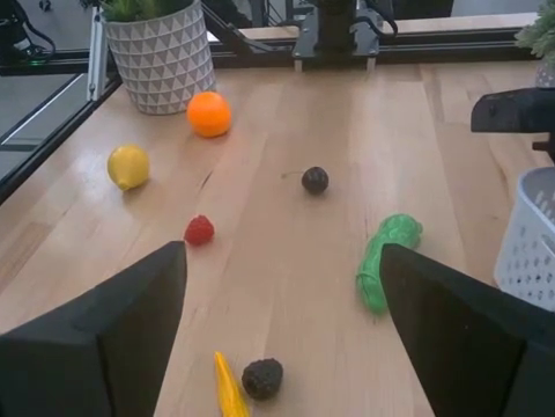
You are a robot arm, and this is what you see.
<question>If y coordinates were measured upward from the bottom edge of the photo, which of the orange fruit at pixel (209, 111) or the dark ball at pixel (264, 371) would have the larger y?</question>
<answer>the orange fruit</answer>
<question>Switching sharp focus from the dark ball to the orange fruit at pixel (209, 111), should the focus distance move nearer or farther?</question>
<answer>farther</answer>
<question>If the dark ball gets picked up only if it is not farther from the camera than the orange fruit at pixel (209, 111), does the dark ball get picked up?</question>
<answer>yes</answer>
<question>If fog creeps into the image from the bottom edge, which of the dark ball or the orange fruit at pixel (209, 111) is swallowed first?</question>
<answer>the dark ball</answer>
